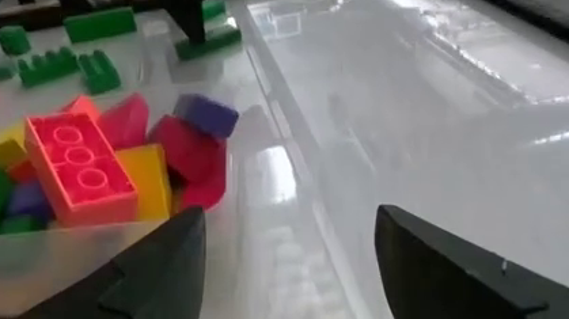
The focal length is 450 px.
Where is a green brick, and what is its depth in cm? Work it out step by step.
Pixel: (226, 35)
Endpoints: (177, 53), (239, 31)
Apparent size = sqrt((239 - 177)**2 + (53 - 31)**2) = 66 px
Actual size ~ 7.8 cm
Depth = focal length * actual size / apparent size = 450 * 7.8 / 66 = 53.2 cm
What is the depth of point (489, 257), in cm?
7.7
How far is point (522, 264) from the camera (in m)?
0.22
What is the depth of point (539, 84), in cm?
35.9
